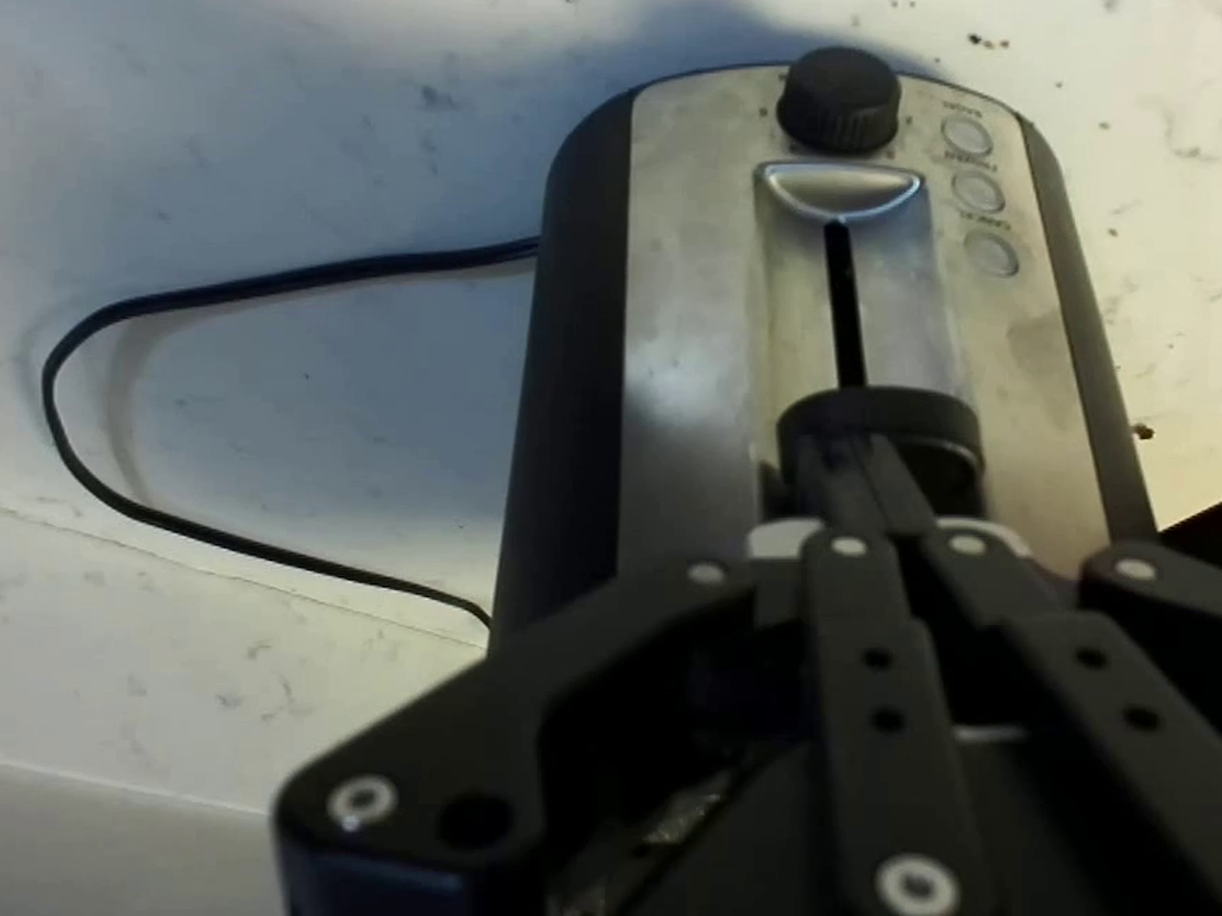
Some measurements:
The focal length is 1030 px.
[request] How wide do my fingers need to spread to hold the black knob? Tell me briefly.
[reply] About 2.7 centimetres across.
